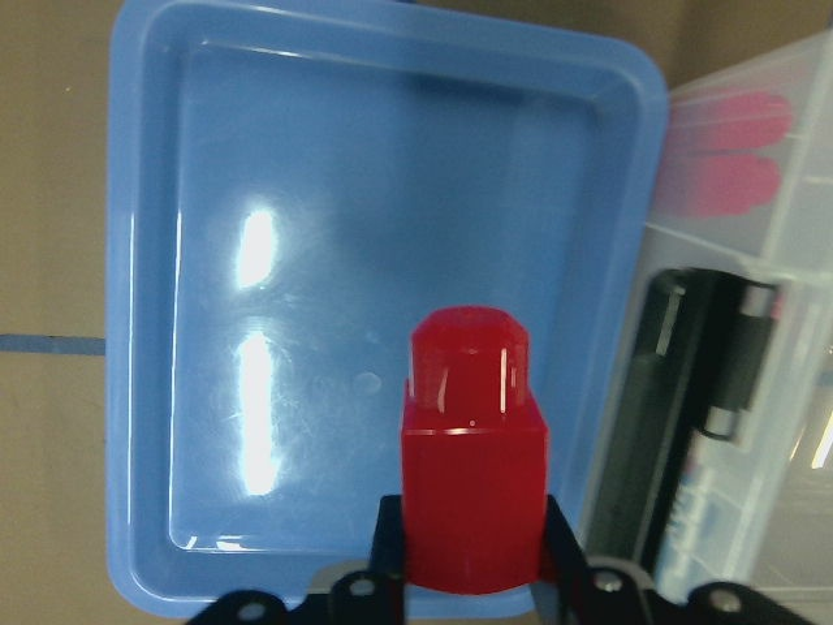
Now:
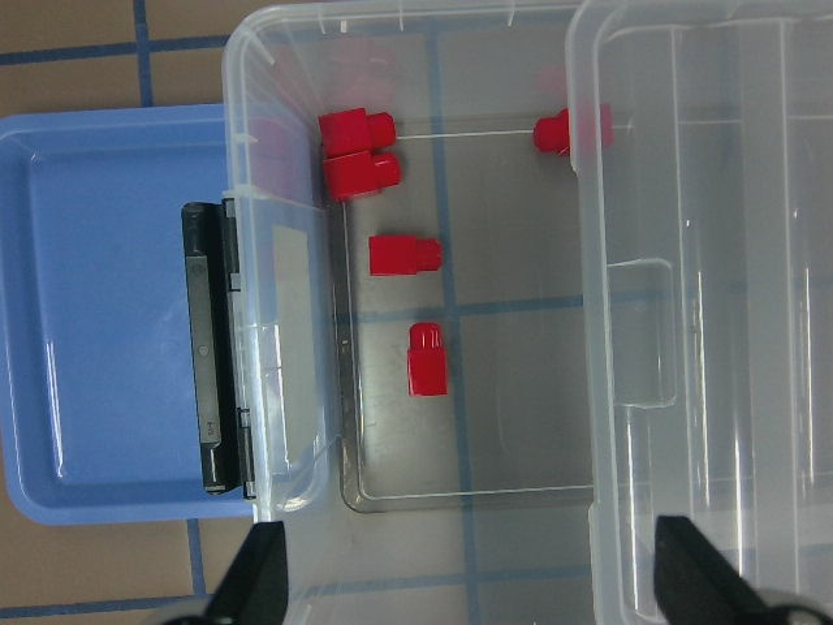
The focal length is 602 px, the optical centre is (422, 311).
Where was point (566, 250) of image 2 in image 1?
out of view
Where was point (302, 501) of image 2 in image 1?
out of view
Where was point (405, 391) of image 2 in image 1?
hidden
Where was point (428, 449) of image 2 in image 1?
hidden
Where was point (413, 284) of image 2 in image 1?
hidden
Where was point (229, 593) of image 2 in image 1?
on the gripper
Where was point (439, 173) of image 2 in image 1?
hidden
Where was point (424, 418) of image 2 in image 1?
hidden
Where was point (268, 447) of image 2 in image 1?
out of view
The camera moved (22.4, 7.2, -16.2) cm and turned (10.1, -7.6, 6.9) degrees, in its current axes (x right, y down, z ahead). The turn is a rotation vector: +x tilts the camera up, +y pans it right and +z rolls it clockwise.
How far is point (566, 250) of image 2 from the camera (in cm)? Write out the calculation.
In image 1: out of view, so can't triangulate
Estimated depth ≈ 51.0 cm
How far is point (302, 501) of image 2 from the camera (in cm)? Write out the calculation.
In image 1: out of view, so can't triangulate
Estimated depth ≈ 40.1 cm
